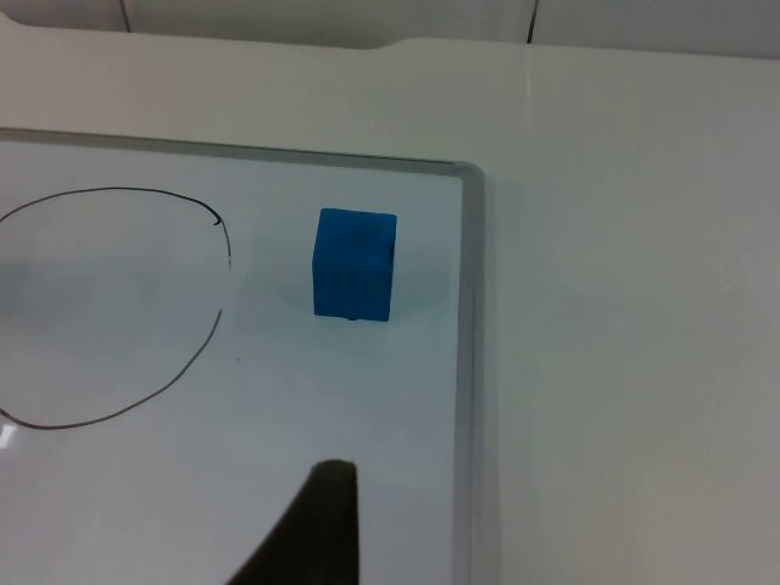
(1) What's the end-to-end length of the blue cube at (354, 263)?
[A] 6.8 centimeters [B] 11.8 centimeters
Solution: A
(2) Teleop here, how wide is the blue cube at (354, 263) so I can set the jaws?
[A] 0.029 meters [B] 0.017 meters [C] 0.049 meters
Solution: C
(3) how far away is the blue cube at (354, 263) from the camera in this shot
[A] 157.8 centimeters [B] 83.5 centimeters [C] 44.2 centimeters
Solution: C
